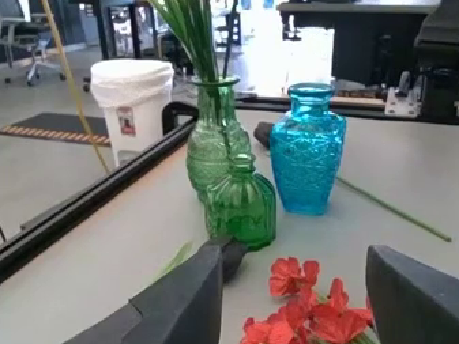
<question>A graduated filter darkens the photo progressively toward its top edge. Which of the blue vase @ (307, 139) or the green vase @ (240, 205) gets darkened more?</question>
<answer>the blue vase</answer>
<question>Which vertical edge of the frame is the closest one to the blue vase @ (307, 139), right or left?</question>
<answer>right</answer>
